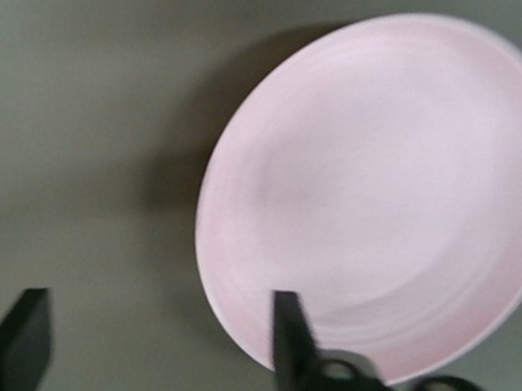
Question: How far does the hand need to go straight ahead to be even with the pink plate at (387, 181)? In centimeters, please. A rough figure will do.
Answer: 14 centimeters forward.

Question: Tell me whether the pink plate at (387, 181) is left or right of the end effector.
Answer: I'd say right.

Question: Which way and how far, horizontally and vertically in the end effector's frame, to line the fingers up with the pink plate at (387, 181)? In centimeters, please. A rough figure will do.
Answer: It's 12 centimeters right and 2 centimeters up.

